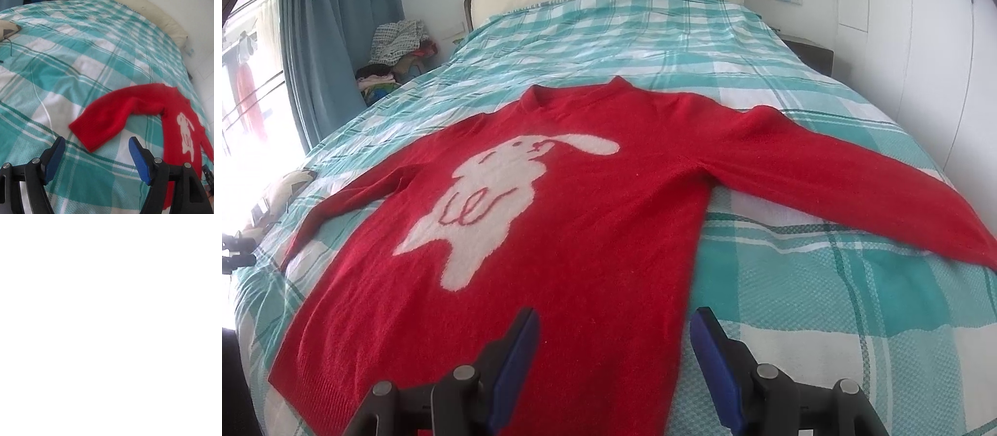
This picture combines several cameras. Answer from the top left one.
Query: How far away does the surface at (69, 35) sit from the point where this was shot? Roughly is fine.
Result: around 0.33m
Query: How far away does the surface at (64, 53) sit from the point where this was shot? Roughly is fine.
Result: around 0.27m
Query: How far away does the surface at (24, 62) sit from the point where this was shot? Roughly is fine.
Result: around 0.20m
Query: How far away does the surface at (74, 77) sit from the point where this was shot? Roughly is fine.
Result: around 0.25m
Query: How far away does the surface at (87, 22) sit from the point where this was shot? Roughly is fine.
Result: around 0.48m
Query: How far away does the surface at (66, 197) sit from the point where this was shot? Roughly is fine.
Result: around 0.11m
